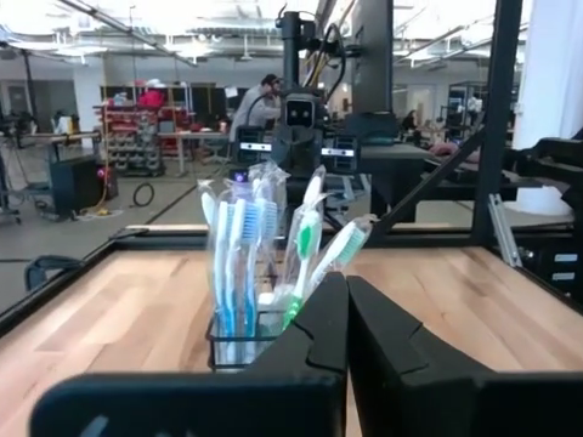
further back: the spot at pixel (15, 375) or the spot at pixel (493, 412): The spot at pixel (15, 375).
farther target (the spot at pixel (569, 325), the spot at pixel (473, 406)): The spot at pixel (569, 325).
distance camera to the spot at pixel (440, 264): 26in.
sensor-to-spot at pixel (350, 142) distance: 24in.
